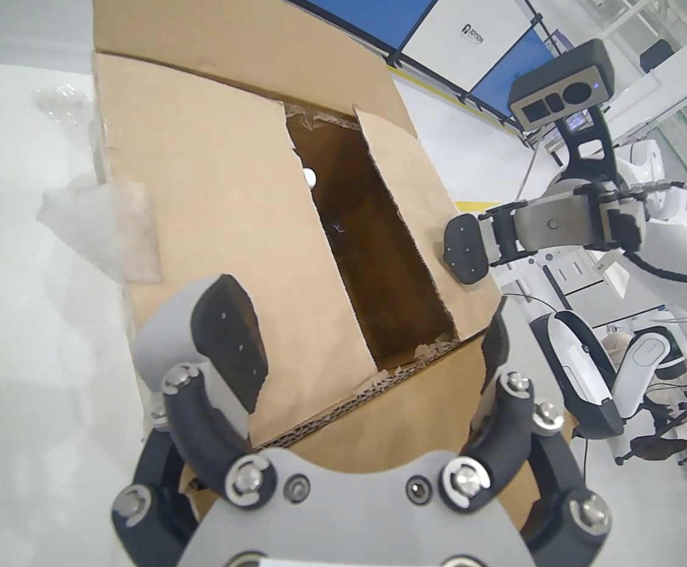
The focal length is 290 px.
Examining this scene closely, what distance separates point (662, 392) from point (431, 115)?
9.208 ft

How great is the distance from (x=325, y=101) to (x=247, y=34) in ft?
0.26

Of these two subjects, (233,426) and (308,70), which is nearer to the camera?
(233,426)

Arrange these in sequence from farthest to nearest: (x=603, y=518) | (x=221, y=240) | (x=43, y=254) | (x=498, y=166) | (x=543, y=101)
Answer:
(x=498, y=166)
(x=43, y=254)
(x=543, y=101)
(x=221, y=240)
(x=603, y=518)

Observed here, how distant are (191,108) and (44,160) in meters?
0.21

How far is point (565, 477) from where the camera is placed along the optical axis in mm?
64

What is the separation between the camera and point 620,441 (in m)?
2.04

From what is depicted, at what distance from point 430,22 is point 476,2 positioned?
1.433 ft

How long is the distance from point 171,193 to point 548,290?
3.08m

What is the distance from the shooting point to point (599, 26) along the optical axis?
395.3cm

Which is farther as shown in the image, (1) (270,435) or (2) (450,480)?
(1) (270,435)

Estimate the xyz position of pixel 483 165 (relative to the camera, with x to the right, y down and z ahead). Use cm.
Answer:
(147.4, -124.6, 296.4)

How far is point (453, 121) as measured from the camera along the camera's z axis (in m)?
3.01

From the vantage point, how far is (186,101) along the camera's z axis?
0.17 m

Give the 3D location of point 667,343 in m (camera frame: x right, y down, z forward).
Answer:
(1.518, 0.284, 1.174)

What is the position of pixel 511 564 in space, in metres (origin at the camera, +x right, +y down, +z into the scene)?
(0.029, 0.049, 0.045)

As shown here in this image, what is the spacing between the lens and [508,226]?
0.24 meters

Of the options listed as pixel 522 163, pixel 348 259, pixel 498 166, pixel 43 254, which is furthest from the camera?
pixel 522 163

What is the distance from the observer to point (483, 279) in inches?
10.55

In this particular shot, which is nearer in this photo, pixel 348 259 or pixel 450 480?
pixel 450 480

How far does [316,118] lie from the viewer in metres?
0.26

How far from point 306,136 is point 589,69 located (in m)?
0.22

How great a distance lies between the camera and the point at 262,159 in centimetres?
18.5
